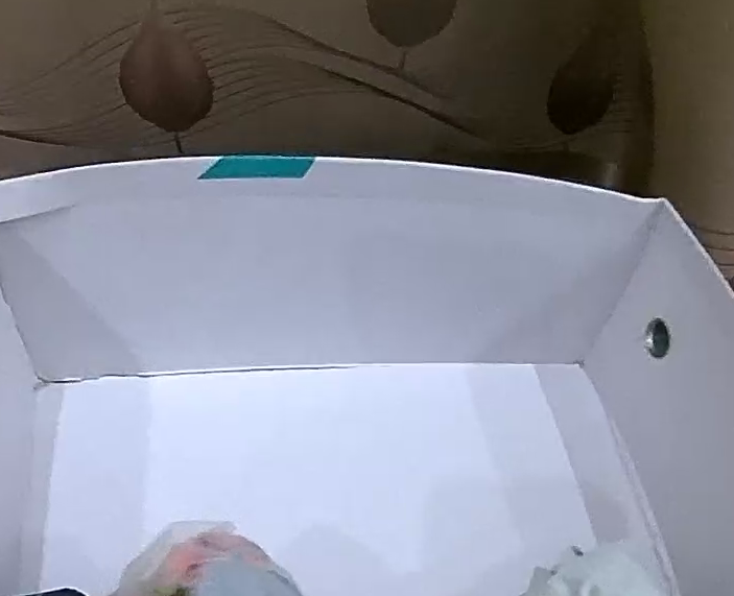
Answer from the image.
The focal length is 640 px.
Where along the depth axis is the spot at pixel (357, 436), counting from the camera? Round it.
The spot at pixel (357, 436) sits 0.28 meters from the camera.

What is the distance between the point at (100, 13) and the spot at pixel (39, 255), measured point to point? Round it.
The Euclidean distance from the point at (100, 13) to the spot at pixel (39, 255) measures 0.19 meters.

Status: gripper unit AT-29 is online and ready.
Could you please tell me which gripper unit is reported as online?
The gripper unit reported as online is AT-29.

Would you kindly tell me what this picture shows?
It shows the inside of a white, box-like container with crumpled, wrapped-looking items at the bottom edge of the view and a brown leaf-patterned surface behind it.

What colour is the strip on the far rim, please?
Teal green

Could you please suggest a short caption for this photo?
Open container with wrapped items

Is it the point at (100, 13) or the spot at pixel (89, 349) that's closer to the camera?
Looking at the point at (100, 13) and the spot at pixel (89, 349), the camera sits closer to the spot at pixel (89, 349).

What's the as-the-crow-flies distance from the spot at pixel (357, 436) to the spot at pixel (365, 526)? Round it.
The straight-line distance between the spot at pixel (357, 436) and the spot at pixel (365, 526) is 0.04 meters.

